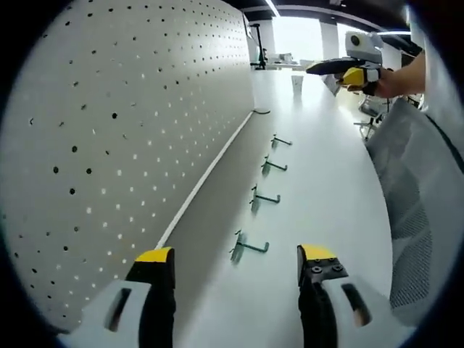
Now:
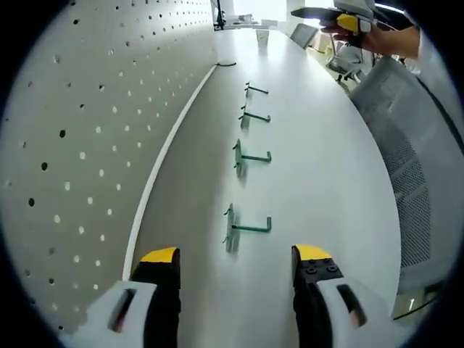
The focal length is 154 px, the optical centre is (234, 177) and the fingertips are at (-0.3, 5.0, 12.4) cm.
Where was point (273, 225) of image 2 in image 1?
[270, 249]
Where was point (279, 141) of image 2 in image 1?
[291, 186]
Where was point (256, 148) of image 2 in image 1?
[269, 191]
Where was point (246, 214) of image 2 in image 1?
[252, 238]
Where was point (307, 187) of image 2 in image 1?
[304, 225]
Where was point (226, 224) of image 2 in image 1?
[235, 241]
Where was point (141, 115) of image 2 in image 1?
[172, 151]
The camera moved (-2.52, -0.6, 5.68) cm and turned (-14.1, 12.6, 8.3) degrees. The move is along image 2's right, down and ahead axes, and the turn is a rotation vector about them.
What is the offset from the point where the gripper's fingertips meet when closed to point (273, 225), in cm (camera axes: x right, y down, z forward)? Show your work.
Match in image 1: (270, 249)
Lens distortion: too large to triangulate
Estimated depth: about 14.0 cm
Right of the camera: about 3.8 cm
Down from the camera: about 4.7 cm
Offset = (right, down, depth) - fingertips = (3.8, 4.7, 14.0) - (-0.3, 5.0, 12.4) = (4.1, -0.3, 1.6) cm
Between the fingers? no
